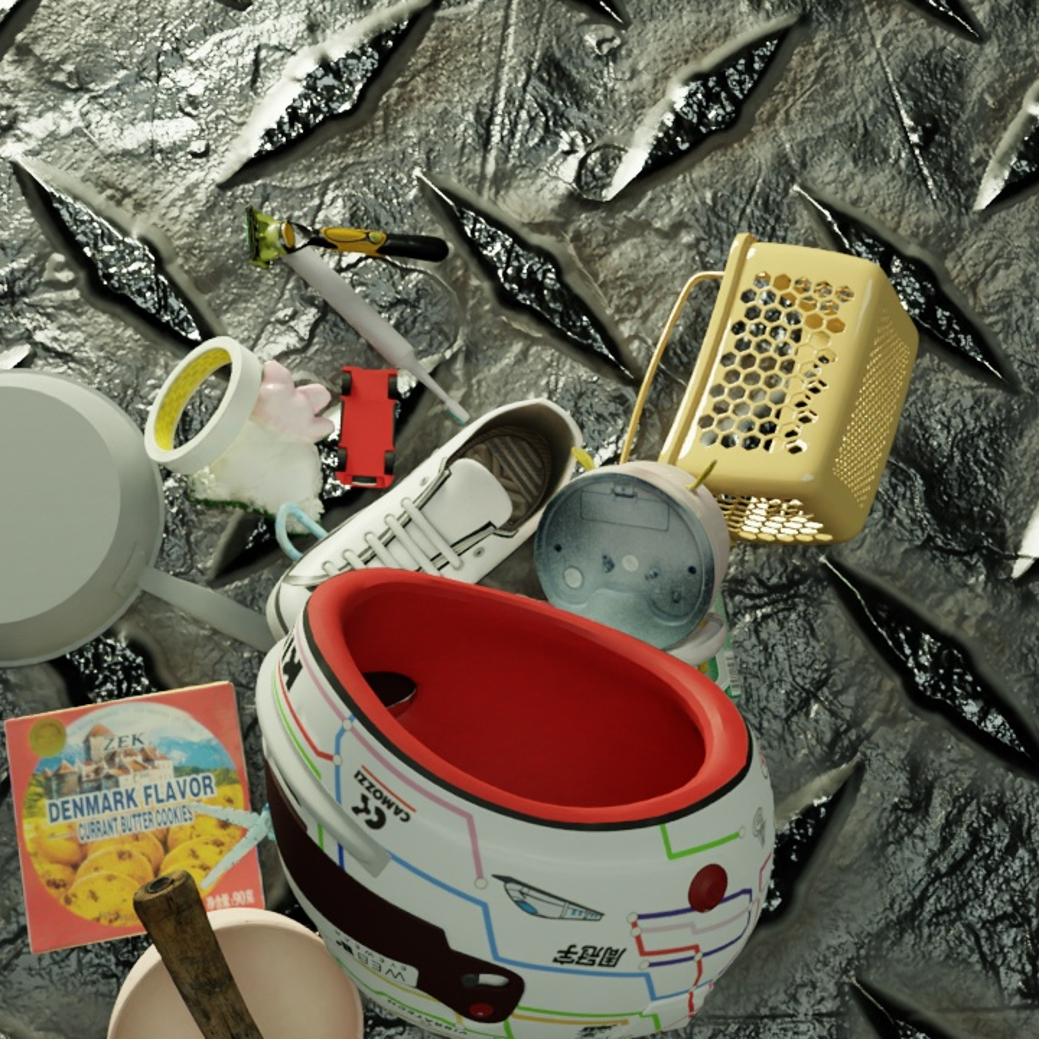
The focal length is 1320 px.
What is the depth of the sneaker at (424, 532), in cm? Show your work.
Edge pixels: (277, 636), (568, 412)
Physical size across the line of sight ≈ 23.1 cm
Size in the image = √((568 − 277)² + (636 − 412)²) = 367 px
Depth = focal length × physical size / size in the image = 1320 × 23.1 / 367 = 83.1 cm
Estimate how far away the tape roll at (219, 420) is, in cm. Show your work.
Edge pixels: (241, 344), (165, 467)
Physical size across the line of sight ≈ 9.4 cm
Size in the image = √((241 − 165)² + (467 − 344)²) = 145 px
Depth = focal length × physical size / size in the image = 1320 × 9.4 / 145 = 85.6 cm
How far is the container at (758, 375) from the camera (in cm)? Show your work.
Edge pixels: (829, 251), (734, 539)
Physical size across the line of sight ≈ 20.4 cm
Size in the image = √((829 − 734)² + (539 − 251)²) = 303 px
Depth = focal length × physical size / size in the image = 1320 × 20.4 / 303 = 88.9 cm
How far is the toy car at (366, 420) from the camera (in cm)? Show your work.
Edge pixels: (371, 368), (363, 488)
Physical size across the line of sight ≈ 8.1 cm
Size in the image = √((371 − 363)² + (488 − 368)²) = 120 px
Depth = focal length × physical size / size in the image = 1320 × 8.1 / 120 = 89.1 cm
